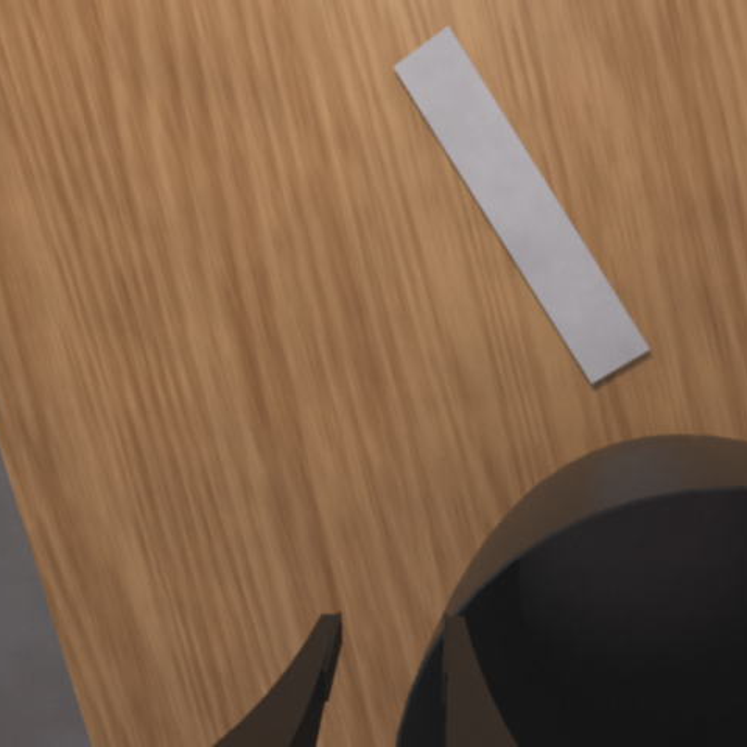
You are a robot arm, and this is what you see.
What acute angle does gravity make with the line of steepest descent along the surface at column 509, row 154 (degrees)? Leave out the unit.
90
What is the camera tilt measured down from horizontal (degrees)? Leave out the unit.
73
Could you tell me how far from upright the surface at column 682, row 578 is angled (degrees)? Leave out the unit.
90
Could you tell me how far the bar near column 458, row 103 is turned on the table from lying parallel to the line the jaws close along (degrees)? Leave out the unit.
57
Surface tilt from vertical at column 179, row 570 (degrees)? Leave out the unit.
90
